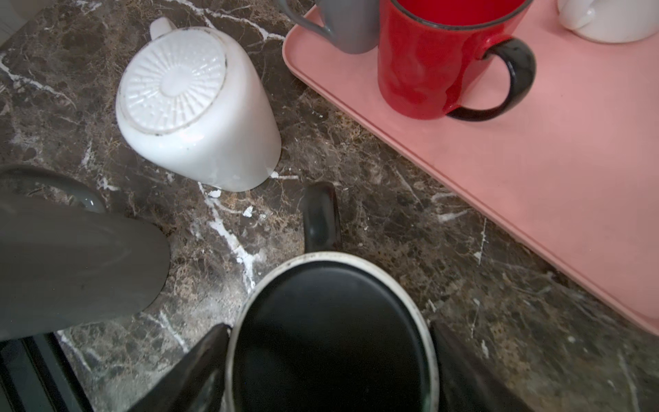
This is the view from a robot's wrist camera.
If the wrist camera were aimed at the red mug near (440, 37), which way should it pan to aim at the white mug near (195, 119), right or left?
Answer:
left
If you kept only the pixel columns with index above width / 2, would the part of the pink tray near (554, 168) still be visible?
Answer:
yes
Which of the white mug near (195, 119) or the red mug near (440, 37) does not have the other one to its left, from the camera's view?
Answer:
the white mug
To look directly at the pink tray near (554, 168), should a person sharing the camera's viewpoint turn left or right?
Answer:
right
